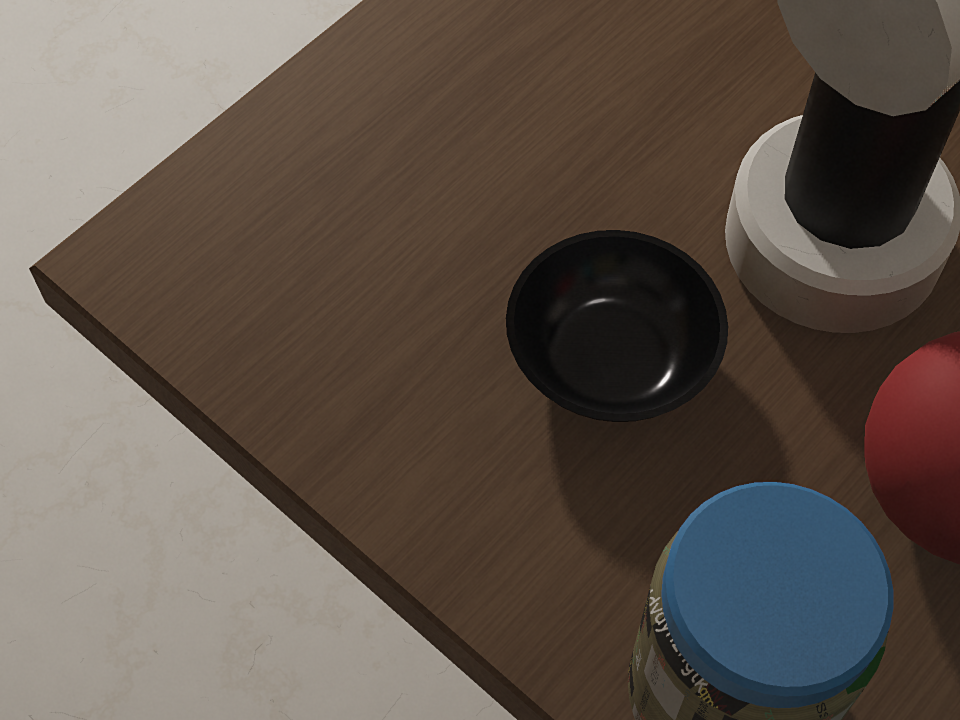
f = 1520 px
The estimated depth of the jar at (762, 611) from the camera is 0.420 metres.
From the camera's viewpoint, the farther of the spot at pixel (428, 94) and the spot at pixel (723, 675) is the spot at pixel (428, 94).
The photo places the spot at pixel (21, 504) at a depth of 1.270 metres.
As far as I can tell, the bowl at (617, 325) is 0.579 metres from the camera.
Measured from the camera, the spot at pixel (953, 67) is 0.439 metres away.
